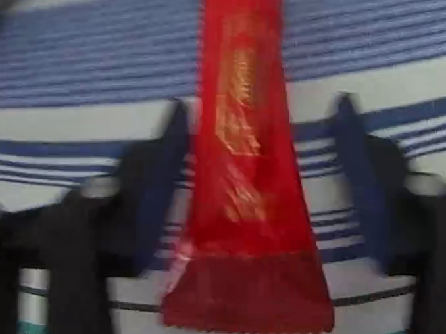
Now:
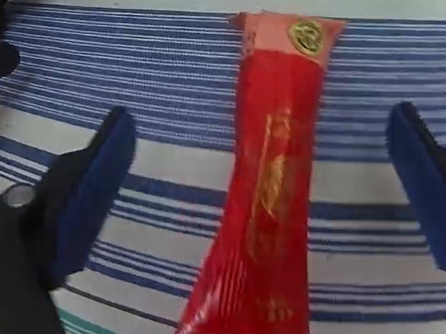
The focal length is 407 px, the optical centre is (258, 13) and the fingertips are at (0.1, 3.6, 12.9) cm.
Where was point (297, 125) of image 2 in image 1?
[260, 32]
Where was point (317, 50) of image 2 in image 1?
out of view
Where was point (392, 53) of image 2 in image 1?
out of view
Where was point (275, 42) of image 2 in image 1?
out of view
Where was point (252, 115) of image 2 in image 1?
[214, 28]
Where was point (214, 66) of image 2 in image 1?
[184, 25]
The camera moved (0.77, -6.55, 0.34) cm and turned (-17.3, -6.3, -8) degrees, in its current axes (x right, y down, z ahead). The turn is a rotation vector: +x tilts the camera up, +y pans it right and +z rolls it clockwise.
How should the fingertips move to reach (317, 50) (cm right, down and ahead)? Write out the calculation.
Same point in image 1: out of view, so can't triangulate
Estimated depth ≈ 12.2 cm
Right of the camera = (x − centre x) × depth ÷ focal length = (317 − 258) × 12.2 ÷ 407 = 1.8 cm
Down from the camera = (y − centre y) × depth ÷ focal length = (50 − 13) × 12.2 ÷ 407 = 1.1 cm
Offset = (right, down, depth) − fingertips = (1.8, 1.1, 12.2) − (0.1, 3.6, 12.9) = (1.7, -2.5, -0.7) cm
Between the fingers? no
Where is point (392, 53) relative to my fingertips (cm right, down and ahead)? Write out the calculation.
Same point in image 1: out of view, so can't triangulate
Estimated depth ≈ 13.9 cm
Right of the camera ≈ 4.8 cm
Down from the camera ≈ 1.4 cm
Offset = (right, down, depth) − fingertips = (4.8, 1.4, 13.9) − (0.1, 3.6, 12.9) = (4.7, -2.2, 1.0) cm
Between the fingers? no
